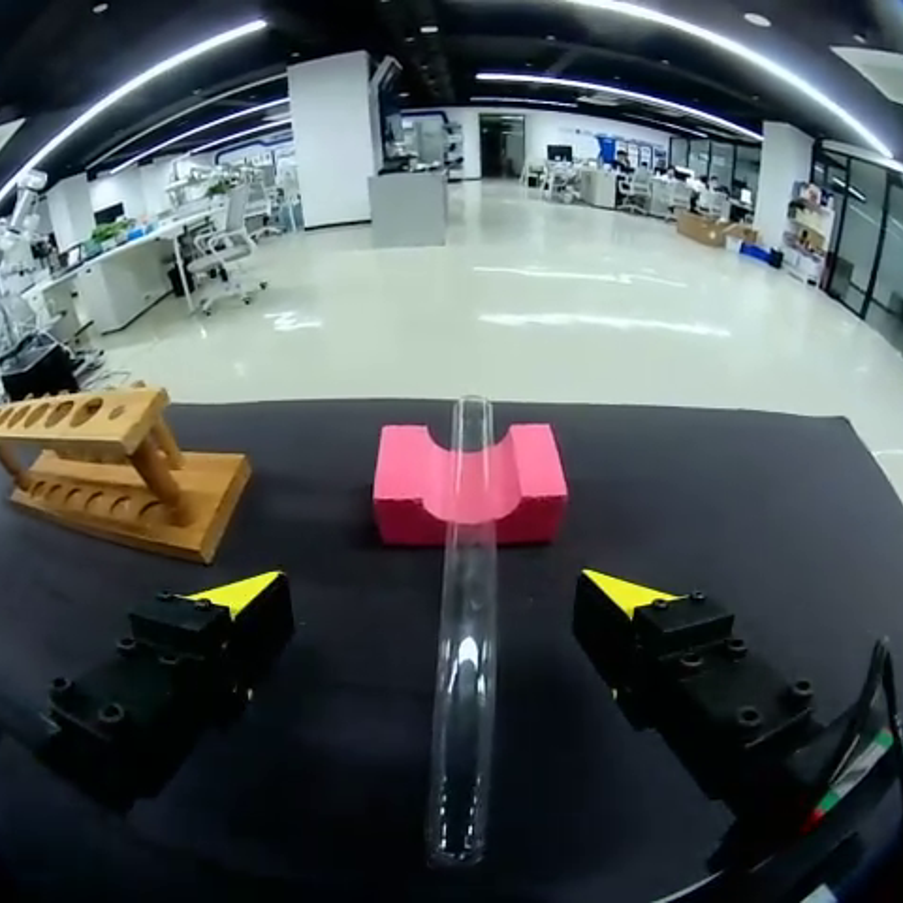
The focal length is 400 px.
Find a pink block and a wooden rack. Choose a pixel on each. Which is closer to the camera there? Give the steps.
Pink block: at (512, 480), depth ≈ 16.5 cm
Wooden rack: at (111, 475), depth ≈ 19.2 cm
Comparison: 16.5 < 19.2
Answer: pink block
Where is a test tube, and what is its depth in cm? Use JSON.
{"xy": [465, 678], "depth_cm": 12.7}
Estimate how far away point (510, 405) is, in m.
0.260
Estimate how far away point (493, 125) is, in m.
4.784
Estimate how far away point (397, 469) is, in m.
0.166
